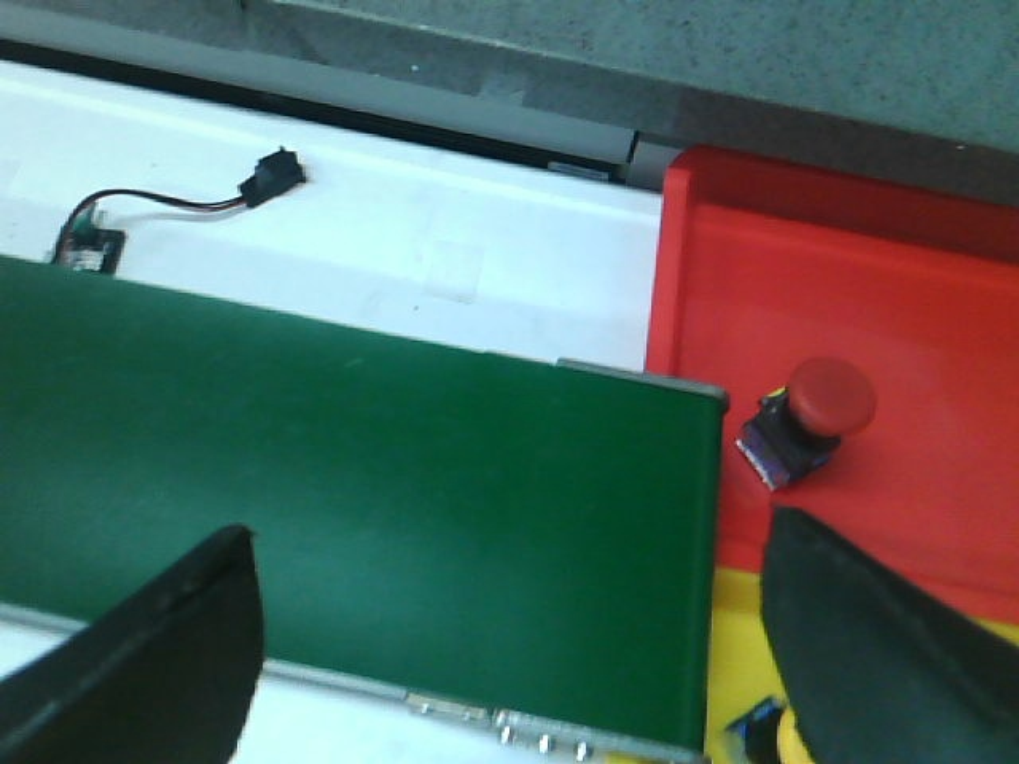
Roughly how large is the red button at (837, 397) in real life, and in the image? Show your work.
Actual span ≈ 3.8 cm
Opposite edges: (788, 397), (876, 397)
Span in pixels = 876 - 788 = 88 px
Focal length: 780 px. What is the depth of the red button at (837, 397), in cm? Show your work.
Distance from the camera = focal length × actual span / span in pixels = 780 × 3.8 / 88 = 33.7 cm
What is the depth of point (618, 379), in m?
0.350
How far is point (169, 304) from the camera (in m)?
0.352
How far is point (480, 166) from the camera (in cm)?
49.1
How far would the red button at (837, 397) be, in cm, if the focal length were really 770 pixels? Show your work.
Distance from the camera = focal length × actual span / span in pixels = 770 × 3.8 / 88 = 33.2 cm
